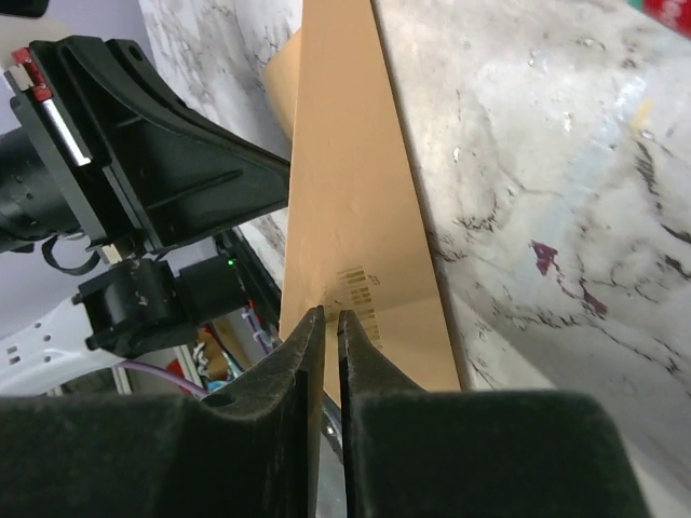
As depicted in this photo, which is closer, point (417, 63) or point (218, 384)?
point (417, 63)

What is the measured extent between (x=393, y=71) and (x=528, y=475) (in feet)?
0.43

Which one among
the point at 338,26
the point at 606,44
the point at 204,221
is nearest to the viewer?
the point at 606,44

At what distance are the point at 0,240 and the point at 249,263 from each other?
22.6 cm

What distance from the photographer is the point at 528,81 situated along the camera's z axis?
0.319ft

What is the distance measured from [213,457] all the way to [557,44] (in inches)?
3.89

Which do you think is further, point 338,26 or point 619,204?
point 338,26

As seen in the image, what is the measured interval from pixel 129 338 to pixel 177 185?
0.23 m

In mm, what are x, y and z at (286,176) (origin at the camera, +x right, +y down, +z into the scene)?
(-31, -42, 210)

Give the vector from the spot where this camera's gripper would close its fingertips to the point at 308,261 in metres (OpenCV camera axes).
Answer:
(-0.009, -0.020, 0.008)

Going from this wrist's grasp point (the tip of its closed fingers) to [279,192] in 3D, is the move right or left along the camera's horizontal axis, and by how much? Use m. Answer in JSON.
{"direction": "left", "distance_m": 0.029}

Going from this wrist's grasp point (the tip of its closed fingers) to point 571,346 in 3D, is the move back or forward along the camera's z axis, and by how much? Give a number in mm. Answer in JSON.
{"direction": "back", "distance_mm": 34}

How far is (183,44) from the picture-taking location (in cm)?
35.5

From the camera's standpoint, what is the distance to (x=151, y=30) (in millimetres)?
450

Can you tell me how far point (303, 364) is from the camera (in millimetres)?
95

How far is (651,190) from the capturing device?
83mm

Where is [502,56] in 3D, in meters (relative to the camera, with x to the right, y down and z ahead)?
(0.037, -0.049, 0.101)

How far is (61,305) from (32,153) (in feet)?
0.77

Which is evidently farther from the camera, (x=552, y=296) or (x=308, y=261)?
(x=308, y=261)

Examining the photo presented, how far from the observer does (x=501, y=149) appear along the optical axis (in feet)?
0.36

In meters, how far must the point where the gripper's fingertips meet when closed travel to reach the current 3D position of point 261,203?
0.09

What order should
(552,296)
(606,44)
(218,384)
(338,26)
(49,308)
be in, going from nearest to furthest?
(606,44) → (552,296) → (338,26) → (49,308) → (218,384)

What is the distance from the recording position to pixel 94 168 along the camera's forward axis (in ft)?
0.64

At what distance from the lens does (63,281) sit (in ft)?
2.15

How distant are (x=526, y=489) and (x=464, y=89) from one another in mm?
107

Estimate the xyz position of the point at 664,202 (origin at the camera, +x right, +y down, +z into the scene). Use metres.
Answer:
(0.062, -0.012, 0.082)

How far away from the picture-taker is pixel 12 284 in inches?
24.06
